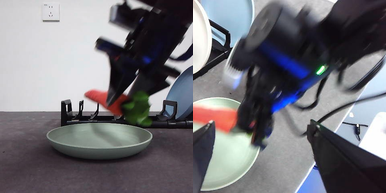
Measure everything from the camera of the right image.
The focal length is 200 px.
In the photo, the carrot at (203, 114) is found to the left of the gripper.
